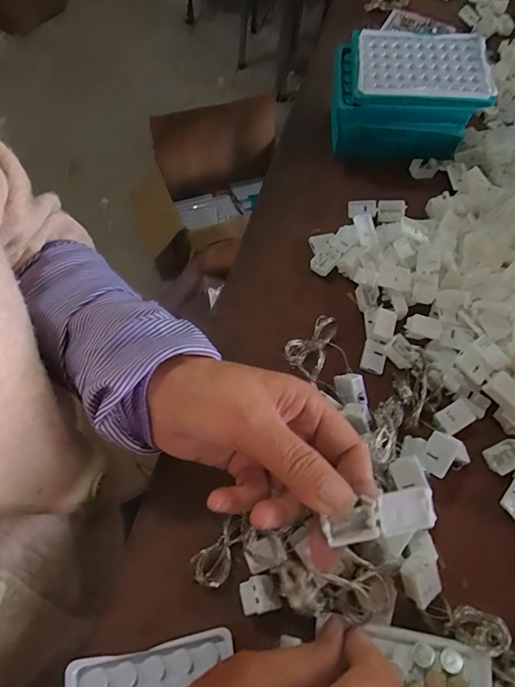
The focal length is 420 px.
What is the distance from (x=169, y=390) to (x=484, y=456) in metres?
0.25

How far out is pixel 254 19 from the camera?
215.5cm

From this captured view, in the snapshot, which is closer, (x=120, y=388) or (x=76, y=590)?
(x=120, y=388)

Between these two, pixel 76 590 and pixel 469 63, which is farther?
pixel 469 63

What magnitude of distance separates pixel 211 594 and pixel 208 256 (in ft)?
2.51

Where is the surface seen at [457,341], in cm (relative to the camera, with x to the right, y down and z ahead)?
(17.0, -0.2, 35.7)

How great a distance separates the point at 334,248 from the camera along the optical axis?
394mm

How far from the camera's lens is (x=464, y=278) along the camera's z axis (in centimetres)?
36.0

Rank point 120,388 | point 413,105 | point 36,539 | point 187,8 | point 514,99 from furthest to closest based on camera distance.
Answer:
1. point 187,8
2. point 514,99
3. point 413,105
4. point 36,539
5. point 120,388

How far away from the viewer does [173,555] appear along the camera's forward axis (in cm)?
27.8

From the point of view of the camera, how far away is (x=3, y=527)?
0.26 meters

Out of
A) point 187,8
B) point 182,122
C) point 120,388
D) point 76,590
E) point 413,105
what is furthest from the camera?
point 187,8

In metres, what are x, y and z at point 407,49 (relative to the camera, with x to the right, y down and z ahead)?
(0.155, -0.303, 0.432)

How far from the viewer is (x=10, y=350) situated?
0.23 metres

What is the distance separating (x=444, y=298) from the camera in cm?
35.7

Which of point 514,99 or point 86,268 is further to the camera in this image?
point 514,99

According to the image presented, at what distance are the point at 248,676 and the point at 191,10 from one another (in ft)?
9.17

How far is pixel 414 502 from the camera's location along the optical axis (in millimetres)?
208

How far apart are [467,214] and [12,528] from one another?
0.46 meters

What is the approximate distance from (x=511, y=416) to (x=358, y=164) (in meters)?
0.30

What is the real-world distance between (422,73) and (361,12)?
357 millimetres

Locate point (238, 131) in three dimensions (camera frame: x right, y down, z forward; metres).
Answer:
(-0.060, -0.675, 1.335)

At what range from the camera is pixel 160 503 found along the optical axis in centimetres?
29.5
